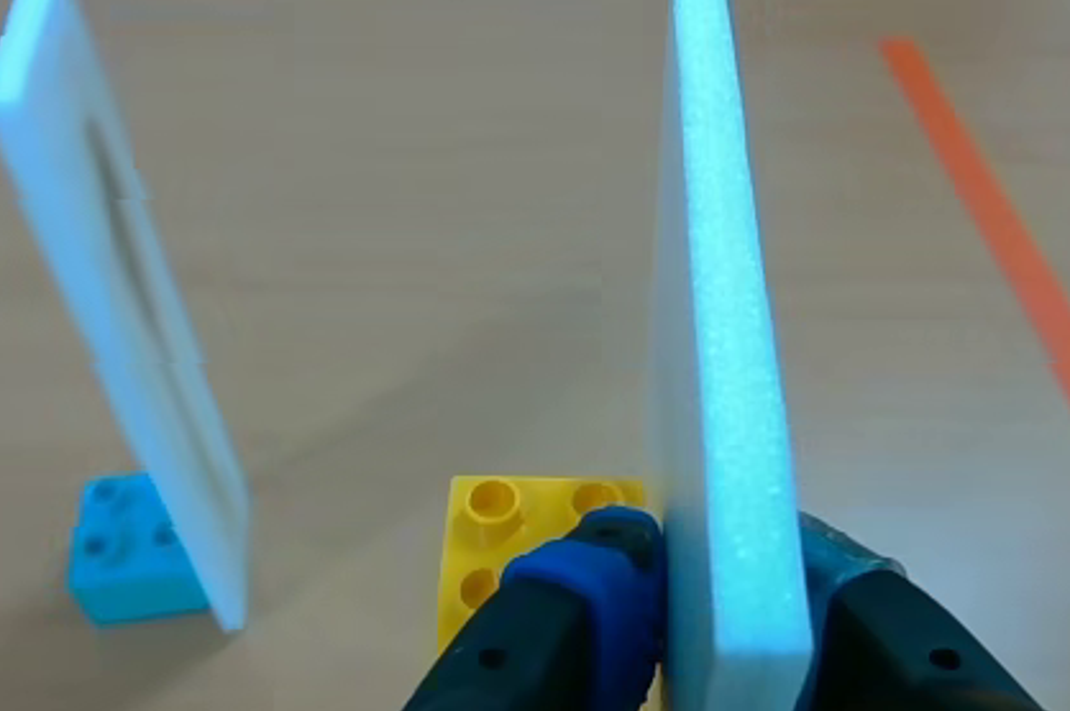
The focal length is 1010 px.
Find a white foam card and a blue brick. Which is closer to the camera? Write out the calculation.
White foam card: pixel (720, 356), depth ≈ 8.8 cm
Blue brick: pixel (129, 551), depth ≈ 24.0 cm
Compare the depths: 8.8 < 24.0
Answer: white foam card
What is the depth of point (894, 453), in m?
0.306
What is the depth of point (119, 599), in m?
0.242
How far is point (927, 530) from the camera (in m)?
0.290
